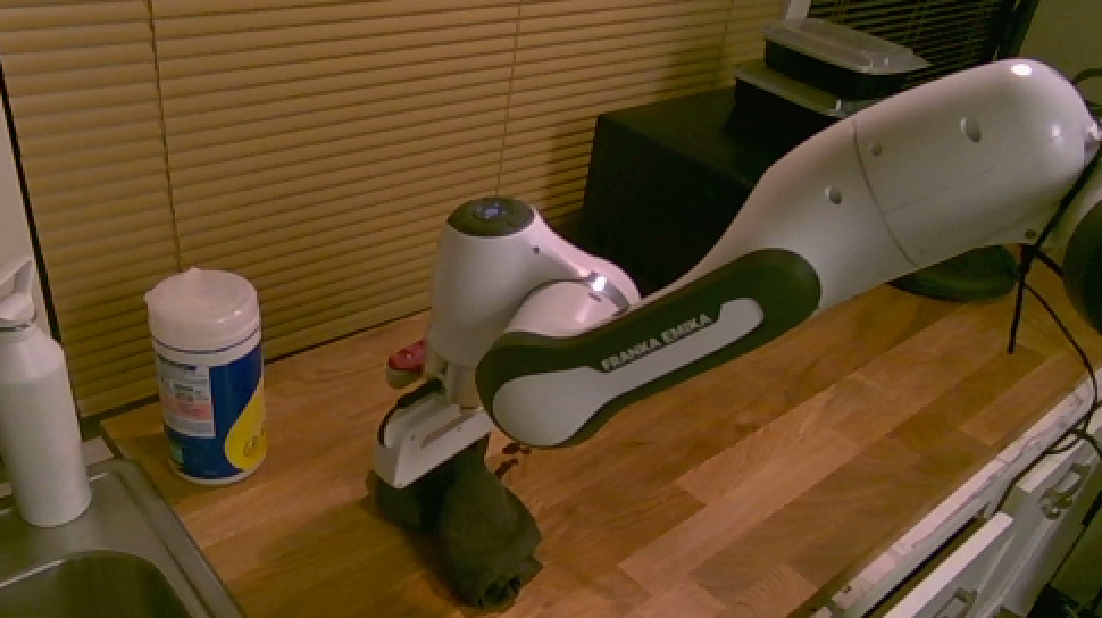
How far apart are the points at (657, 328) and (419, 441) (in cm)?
28.1
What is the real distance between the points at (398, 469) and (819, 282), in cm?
39.9
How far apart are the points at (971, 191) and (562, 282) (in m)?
0.293
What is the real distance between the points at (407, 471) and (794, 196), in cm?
41.4
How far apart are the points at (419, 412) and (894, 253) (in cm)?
40.2
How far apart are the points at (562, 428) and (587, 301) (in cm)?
10.5
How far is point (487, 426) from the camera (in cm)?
88.1
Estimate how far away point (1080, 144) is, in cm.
51.1
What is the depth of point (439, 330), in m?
0.786
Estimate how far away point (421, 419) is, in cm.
79.4
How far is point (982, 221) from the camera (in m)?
0.541
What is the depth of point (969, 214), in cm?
53.8
